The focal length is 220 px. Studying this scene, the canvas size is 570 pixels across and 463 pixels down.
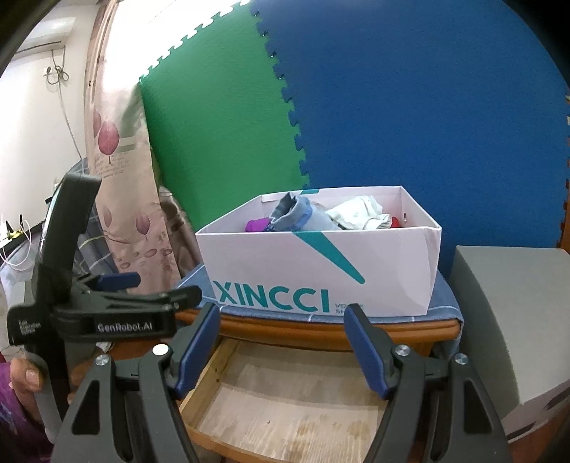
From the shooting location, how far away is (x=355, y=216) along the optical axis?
269 mm

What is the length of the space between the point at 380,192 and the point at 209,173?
0.60 meters

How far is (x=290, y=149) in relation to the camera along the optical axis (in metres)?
0.59

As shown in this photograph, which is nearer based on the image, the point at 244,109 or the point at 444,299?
the point at 444,299

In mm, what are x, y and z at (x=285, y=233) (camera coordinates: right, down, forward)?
(4, -13, 224)

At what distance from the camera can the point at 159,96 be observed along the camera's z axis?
0.63m

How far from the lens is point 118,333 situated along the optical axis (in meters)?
0.10

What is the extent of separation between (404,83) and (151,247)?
37.67 inches

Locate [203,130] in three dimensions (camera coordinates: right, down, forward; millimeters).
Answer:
(-273, -405, 656)

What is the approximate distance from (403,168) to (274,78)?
43.2cm

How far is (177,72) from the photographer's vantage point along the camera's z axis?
553 mm

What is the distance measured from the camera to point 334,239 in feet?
0.69

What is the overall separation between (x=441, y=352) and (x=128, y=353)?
1.20 meters

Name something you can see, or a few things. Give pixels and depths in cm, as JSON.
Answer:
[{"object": "nightstand", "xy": [320, 329], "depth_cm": 25.1}]

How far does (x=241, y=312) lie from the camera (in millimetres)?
286

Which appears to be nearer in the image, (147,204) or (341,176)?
(341,176)

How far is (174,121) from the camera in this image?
67.5 centimetres

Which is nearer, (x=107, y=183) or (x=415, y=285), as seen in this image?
(x=415, y=285)
